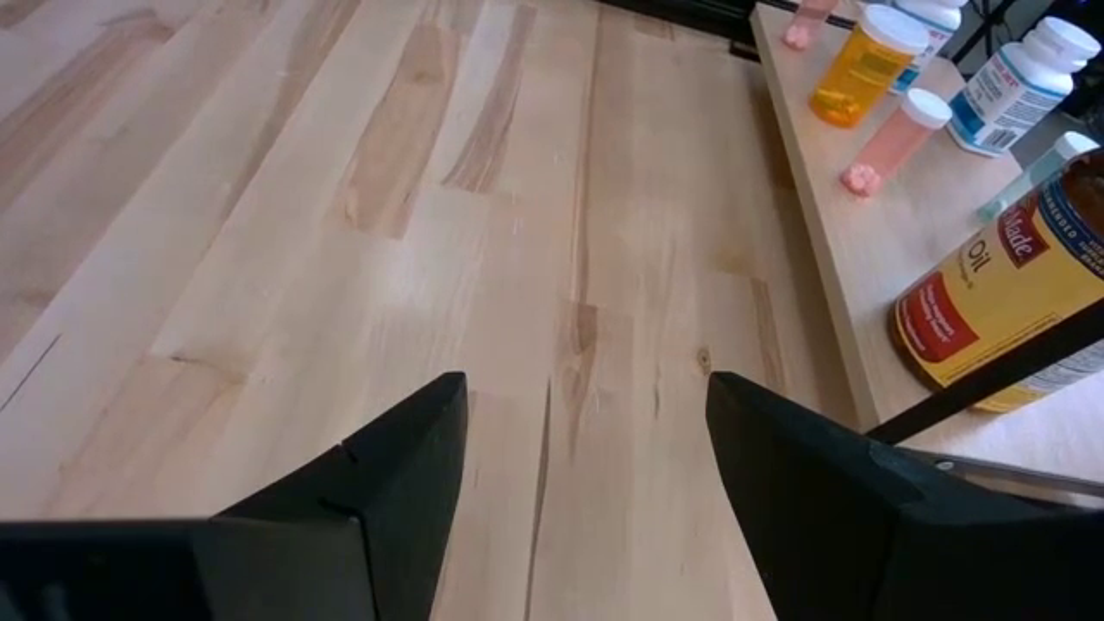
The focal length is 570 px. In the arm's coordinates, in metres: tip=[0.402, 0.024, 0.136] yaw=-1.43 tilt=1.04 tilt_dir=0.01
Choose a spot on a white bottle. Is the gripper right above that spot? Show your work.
White bottle: at (1022, 83)
Going straight down, the gripper lands at: (501, 576)
Offset right in the picture ≈ 0.318 m
Offset up in the picture ≈ 0.294 m
Picture right, in the arm's axes = (cos(yaw), sin(yaw)) = (cos(-1.43), sin(-1.43)) = (0.140, -0.990)
Picture up, in the arm's axes = (-sin(yaw), cos(yaw)) = (0.990, 0.140)
Move = offset right × picture right + offset up × picture up = 0.318 × (0.140, -0.990) + 0.294 × (0.990, 0.140) = (0.336, -0.274) m
Target = tip + move = (0.402, 0.024) + (0.336, -0.274) = (0.738, -0.250) m
Distance to move = √(0.336² + (-0.274)²) = 0.434 m
Lined up (within 0.02 m)? 0.434 ≥ 0.02, so no
